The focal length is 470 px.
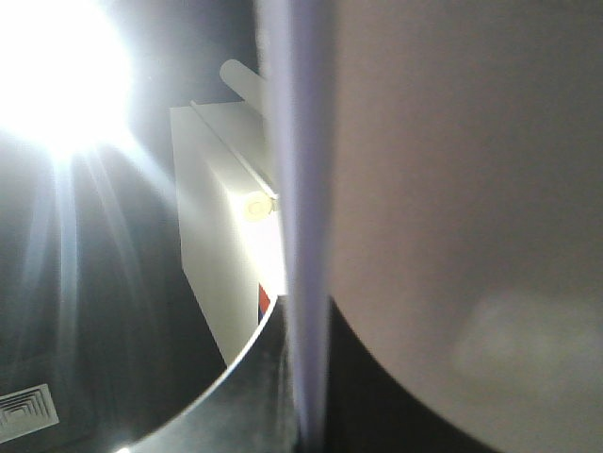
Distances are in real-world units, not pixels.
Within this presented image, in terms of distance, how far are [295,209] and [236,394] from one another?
0.031 m

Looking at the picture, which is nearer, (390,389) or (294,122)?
(390,389)

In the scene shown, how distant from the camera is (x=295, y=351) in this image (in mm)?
98

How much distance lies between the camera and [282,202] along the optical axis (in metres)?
0.084

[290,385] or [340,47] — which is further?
[340,47]

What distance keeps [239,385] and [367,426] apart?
0.022 m

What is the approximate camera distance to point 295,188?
8.0 centimetres

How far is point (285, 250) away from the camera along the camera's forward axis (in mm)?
89

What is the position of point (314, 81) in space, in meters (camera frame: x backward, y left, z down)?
(-0.208, -0.006, -0.058)

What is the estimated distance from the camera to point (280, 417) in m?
0.067

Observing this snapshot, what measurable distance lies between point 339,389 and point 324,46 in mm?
294

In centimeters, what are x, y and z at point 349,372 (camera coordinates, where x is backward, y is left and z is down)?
(-8.2, -0.9, 2.8)

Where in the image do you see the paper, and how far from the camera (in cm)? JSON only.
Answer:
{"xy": [301, 189], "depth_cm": 8.3}

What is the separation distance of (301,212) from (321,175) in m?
0.284

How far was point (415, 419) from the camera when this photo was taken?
0.068 meters

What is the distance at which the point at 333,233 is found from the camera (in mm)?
479

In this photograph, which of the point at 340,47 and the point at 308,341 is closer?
the point at 308,341

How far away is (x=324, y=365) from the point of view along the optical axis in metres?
0.089
